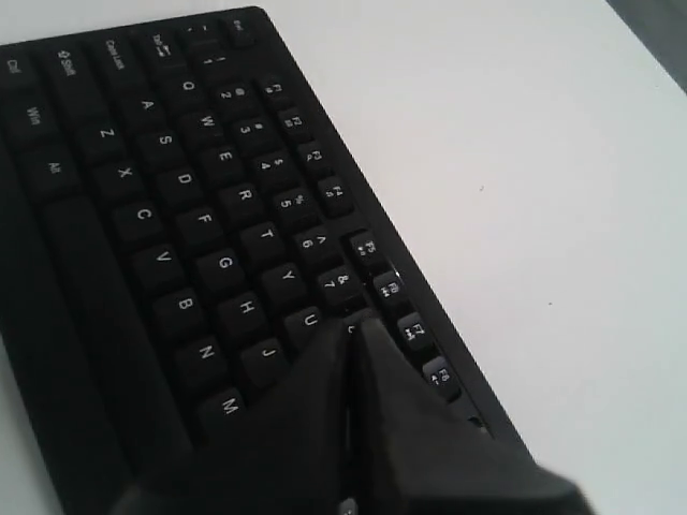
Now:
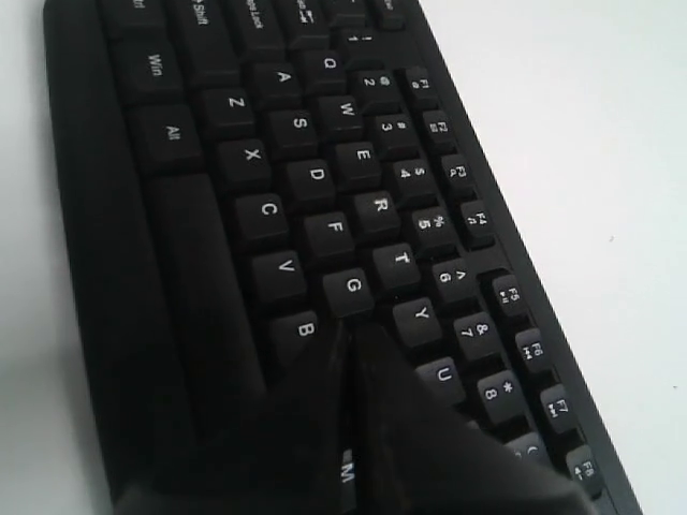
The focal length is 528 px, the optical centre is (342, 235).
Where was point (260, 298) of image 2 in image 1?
[142, 286]
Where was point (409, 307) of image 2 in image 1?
[276, 272]
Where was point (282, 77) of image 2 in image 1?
[146, 105]
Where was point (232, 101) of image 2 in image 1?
[103, 132]
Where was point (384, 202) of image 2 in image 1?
[248, 191]
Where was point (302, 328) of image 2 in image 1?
[182, 303]
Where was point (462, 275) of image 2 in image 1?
[322, 239]
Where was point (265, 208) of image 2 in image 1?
[140, 214]
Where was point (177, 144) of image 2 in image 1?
[58, 175]
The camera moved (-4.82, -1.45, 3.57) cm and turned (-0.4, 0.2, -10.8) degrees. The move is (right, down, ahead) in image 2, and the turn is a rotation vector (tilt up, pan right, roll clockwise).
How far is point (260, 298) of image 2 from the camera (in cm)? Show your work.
Match in image 1: (142, 286)
Lens distortion: small
Corrected for the turn = (142, 286) rotated by (0.4, -0.2, 10.8) degrees = (134, 244)
Shift in x = 134 − 260 = -126 px
Pixels from centre = 134 − 342 = -208 px
Depth = (focal length × move right − pixels from centre × move ahead) / shift = (528 × (-4.82) − (-208) × 3.57) / (-126) = (-2544.96 − (-742.56)) / (-126) = -1802.4 / (-126) = 14.3 cm
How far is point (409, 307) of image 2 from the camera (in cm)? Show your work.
Match in image 1: (276, 272)
Lens distortion: small
Corrected for the turn = (276, 272) rotated by (0.4, -0.2, 10.8) degrees = (269, 255)
Shift in x = 269 − 409 = -140 px
Pixels from centre = 269 − 342 = -73 px
Depth = (focal length × move right − pixels from centre × move ahead) / shift = (528 × (-4.82) − (-73) × 3.57) / (-140) = (-2544.96 − (-260.61)) / (-140) = -2284.35 / (-140) = 16.3 cm
